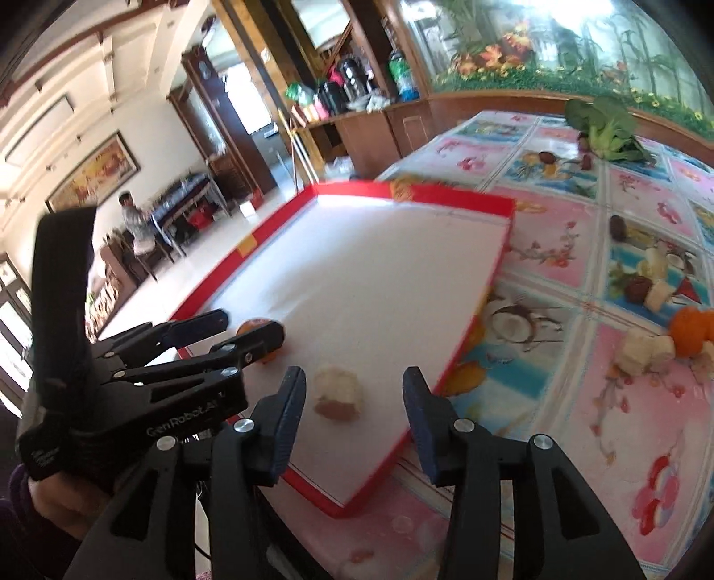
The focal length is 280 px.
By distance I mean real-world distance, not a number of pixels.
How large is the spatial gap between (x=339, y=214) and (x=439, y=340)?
201 millimetres

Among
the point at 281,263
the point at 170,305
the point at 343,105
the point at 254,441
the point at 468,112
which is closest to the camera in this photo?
the point at 254,441

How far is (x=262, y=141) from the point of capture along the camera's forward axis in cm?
350.2

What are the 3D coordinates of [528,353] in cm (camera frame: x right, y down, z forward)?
(10.3, 3.0, 13.6)

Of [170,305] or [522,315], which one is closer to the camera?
[522,315]

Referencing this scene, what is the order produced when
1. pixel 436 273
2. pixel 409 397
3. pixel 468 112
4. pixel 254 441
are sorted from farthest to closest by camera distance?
1. pixel 468 112
2. pixel 436 273
3. pixel 409 397
4. pixel 254 441

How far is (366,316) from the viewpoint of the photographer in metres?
0.192

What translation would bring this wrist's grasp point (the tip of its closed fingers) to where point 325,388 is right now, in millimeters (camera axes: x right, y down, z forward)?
(-18, 15, 28)

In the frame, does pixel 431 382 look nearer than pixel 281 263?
Yes

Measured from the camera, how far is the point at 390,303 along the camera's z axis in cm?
19.3

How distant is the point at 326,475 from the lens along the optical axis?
127 millimetres

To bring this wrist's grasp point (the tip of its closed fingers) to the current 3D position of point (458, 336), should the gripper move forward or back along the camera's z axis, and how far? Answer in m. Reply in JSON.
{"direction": "forward", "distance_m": 0.028}

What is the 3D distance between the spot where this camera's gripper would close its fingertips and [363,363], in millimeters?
39

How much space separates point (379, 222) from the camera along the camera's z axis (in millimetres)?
266

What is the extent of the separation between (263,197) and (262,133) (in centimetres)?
138.6

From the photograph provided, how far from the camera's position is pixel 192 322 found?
0.174m

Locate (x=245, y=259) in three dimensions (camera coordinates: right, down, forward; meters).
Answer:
(-0.125, -0.049, 0.298)

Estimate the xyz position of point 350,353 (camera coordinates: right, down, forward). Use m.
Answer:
(-0.002, 0.033, 0.176)

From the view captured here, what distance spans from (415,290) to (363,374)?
0.237 ft

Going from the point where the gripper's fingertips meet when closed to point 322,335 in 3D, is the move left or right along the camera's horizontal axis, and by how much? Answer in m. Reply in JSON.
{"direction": "left", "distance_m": 0.023}

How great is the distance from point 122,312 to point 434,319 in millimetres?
4272

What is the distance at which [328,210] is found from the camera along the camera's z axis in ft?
1.047

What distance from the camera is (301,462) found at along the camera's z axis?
13.5 cm

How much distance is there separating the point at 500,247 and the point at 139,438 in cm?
24.9

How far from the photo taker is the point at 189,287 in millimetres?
2282

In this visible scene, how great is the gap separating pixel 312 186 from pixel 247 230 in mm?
2603

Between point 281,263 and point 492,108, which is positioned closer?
point 281,263
